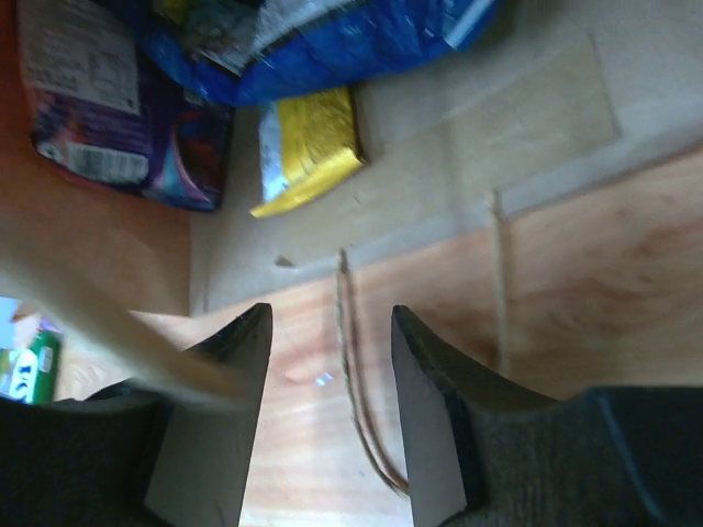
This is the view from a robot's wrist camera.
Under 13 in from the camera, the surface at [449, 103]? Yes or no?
yes
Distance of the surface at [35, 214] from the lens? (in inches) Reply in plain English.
Maybe 8 in.
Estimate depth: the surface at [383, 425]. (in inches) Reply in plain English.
It's about 6 in away.
